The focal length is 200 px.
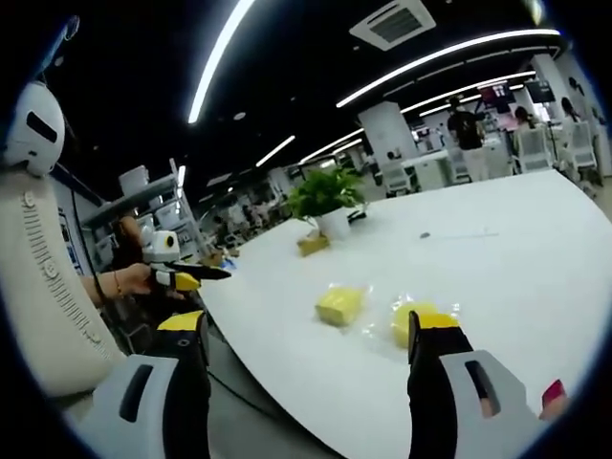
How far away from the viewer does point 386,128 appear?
15.562 ft

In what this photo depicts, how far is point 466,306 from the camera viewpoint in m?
0.251

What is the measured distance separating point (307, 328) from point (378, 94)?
5805 millimetres

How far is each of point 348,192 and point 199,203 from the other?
5444 millimetres

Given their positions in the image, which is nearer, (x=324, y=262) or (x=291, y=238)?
(x=324, y=262)

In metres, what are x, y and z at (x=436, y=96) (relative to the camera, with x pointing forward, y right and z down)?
(4.027, 3.715, -3.749)

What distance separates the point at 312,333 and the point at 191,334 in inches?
14.21

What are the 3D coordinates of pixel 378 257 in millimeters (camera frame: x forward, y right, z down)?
(590, 217, 97)

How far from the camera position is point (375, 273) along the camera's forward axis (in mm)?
516

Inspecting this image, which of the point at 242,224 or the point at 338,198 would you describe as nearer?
the point at 338,198

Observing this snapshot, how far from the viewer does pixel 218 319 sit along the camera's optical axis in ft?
1.926

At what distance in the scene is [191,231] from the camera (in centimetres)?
223.8

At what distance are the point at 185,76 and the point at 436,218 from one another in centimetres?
289.0

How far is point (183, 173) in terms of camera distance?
396.9 cm

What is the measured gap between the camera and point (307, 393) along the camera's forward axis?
0.236 meters

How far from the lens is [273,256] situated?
1079 mm

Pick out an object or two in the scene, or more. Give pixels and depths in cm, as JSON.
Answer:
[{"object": "yellow ball", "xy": [402, 327], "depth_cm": 25.6}]

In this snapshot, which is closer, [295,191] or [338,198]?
[338,198]
